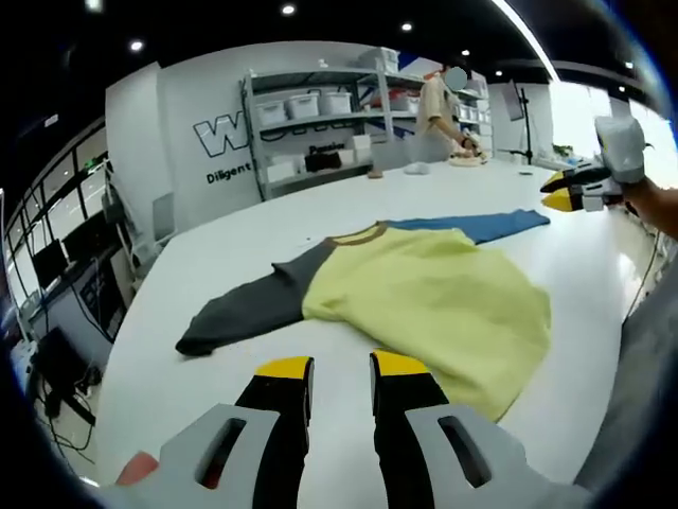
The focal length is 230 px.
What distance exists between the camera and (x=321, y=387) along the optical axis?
0.18 m

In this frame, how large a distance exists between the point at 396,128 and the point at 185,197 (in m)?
2.99

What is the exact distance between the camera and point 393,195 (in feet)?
2.35

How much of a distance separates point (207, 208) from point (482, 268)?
8.635 feet

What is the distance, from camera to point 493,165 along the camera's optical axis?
1182 mm

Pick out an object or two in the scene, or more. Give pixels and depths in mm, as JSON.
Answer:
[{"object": "person", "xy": [440, 101], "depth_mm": 1228}, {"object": "white worktop", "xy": [265, 244], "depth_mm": 513}, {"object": "garment", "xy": [424, 297], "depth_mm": 234}]

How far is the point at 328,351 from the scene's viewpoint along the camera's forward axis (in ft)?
0.73

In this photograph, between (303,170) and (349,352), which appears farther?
(303,170)

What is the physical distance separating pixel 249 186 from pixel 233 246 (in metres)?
2.12

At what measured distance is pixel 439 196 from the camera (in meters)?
0.65

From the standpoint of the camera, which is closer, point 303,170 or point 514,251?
point 514,251

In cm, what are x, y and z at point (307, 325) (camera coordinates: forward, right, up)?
(26.3, -4.4, -8.6)

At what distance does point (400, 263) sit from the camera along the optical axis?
310 mm

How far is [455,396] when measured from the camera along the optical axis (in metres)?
0.14

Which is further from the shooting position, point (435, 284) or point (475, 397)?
point (435, 284)

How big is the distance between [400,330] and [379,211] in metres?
0.43

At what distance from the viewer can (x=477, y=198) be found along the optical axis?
58.8 centimetres

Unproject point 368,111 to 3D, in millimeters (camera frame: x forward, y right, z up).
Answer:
(2222, 283, 1646)
